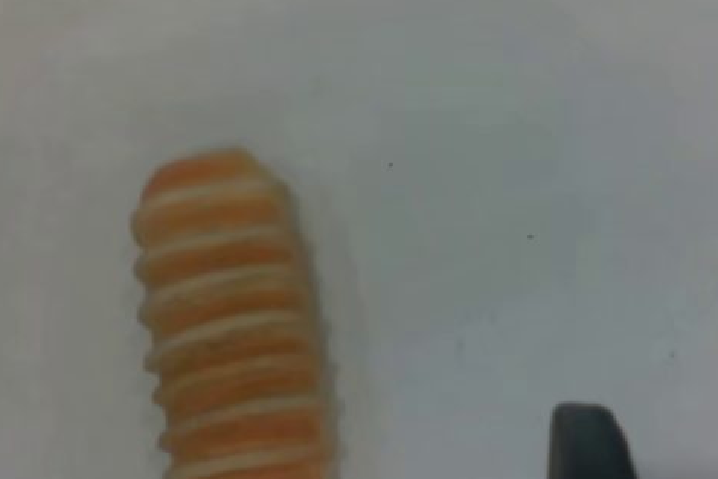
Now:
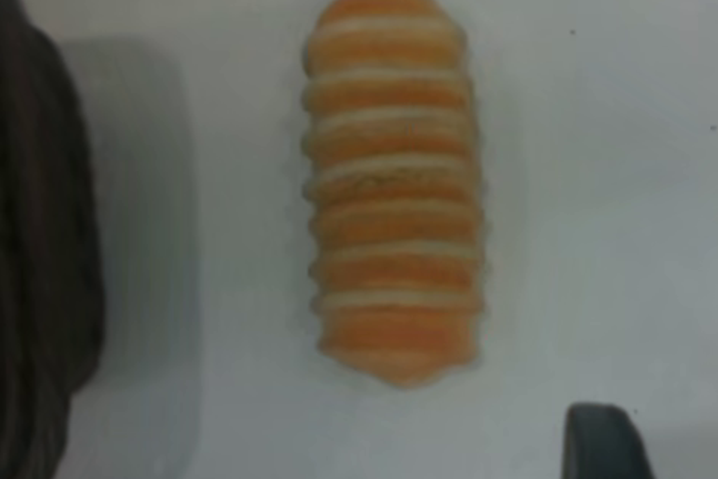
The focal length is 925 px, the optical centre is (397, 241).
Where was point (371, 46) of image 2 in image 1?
[192, 215]
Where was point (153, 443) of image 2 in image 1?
out of view
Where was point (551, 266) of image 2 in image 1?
[400, 395]
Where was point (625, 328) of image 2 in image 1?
[478, 446]
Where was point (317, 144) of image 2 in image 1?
[152, 316]
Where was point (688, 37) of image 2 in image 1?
[495, 157]
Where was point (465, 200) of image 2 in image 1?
[302, 350]
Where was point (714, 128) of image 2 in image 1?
[531, 239]
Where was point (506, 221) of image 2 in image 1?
[353, 358]
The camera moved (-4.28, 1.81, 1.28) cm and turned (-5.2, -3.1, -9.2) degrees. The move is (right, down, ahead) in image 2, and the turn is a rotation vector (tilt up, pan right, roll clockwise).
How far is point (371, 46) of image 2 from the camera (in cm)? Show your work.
Match in image 1: (192, 215)
Lens distortion: small
Without the rotation = (192, 215) rotated by (5.2, 3.1, 9.2) degrees = (256, 103)
Parallax in x = 256 - 371 = -115 px
Pixels from centre = 256 - 397 = -141 px
Depth = (focal length · move right - pixels from centre · move ahead) / parallax = (925 · (-4.28) - (-141) · 1.28) / (-115) = (-3959 - (-180.48)) / (-115) = -3778.52 / (-115) = 32.9 cm
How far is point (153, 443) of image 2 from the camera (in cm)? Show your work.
Match in image 1: out of view, so can't triangulate
Depth by eye ≈ 34.7 cm
